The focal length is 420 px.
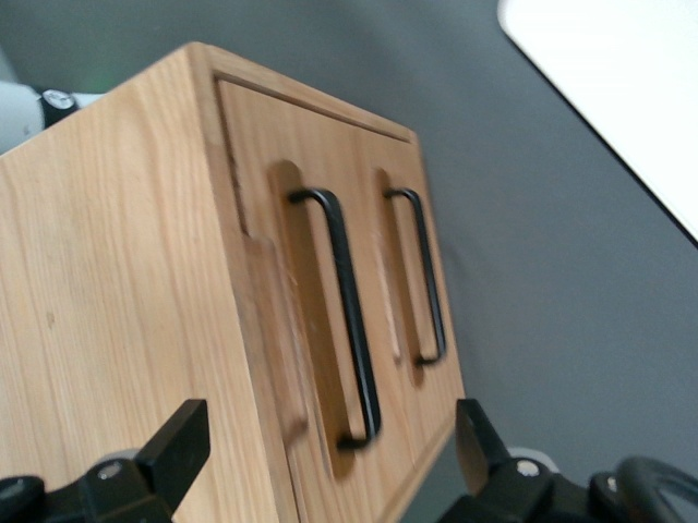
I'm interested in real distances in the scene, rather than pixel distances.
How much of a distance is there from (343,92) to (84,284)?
1.241 ft

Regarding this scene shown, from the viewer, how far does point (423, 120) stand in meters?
0.492

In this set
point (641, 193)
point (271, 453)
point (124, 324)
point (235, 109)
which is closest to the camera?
point (271, 453)

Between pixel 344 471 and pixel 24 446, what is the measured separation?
0.992 ft

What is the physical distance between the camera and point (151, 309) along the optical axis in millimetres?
260

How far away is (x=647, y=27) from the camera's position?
38.2 cm

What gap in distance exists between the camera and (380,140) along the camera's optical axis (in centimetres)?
41.1

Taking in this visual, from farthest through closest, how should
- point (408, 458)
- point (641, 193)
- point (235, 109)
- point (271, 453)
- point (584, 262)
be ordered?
1. point (584, 262)
2. point (641, 193)
3. point (408, 458)
4. point (235, 109)
5. point (271, 453)

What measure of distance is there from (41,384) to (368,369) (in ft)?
0.902

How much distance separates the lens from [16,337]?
1.162ft

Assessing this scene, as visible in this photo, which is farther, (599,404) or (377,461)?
(599,404)

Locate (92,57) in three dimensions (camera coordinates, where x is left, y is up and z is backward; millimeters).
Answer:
(455, 357, -723)

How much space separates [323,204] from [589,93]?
31.6cm

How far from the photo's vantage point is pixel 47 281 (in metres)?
0.317

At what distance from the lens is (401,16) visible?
487 millimetres

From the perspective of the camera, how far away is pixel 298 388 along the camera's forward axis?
253 millimetres

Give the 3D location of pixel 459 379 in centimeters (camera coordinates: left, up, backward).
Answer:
(-12.7, -14.1, -50.3)

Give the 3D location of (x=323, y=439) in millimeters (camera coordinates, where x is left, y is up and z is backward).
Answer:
(19, -112, -264)

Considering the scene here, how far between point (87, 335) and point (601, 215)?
46.7 cm

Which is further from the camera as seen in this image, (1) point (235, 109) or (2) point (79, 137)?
(2) point (79, 137)

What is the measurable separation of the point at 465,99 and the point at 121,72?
1.896 feet

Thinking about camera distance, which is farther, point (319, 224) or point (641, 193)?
point (641, 193)

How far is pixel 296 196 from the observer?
0.272 meters
